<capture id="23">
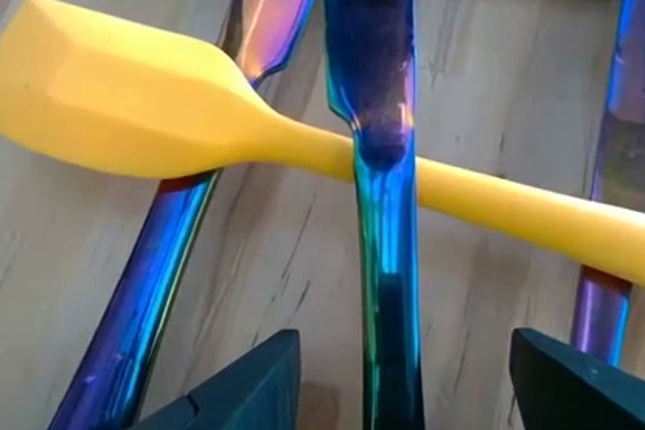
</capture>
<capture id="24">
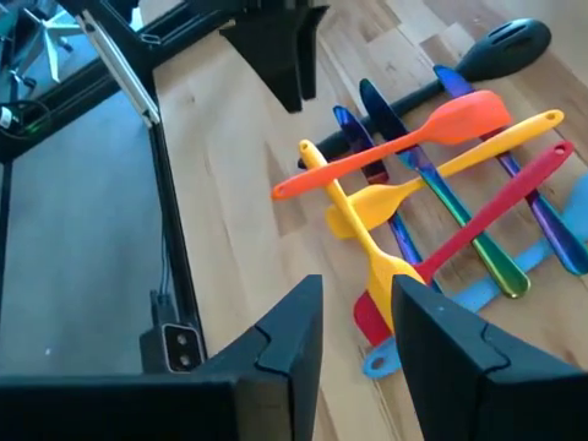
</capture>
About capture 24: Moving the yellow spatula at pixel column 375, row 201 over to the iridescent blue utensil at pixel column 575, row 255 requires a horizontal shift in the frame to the right.
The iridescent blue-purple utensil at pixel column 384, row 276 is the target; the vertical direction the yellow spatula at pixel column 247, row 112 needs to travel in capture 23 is down.
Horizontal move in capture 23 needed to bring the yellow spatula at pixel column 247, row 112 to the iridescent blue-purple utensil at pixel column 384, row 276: right.
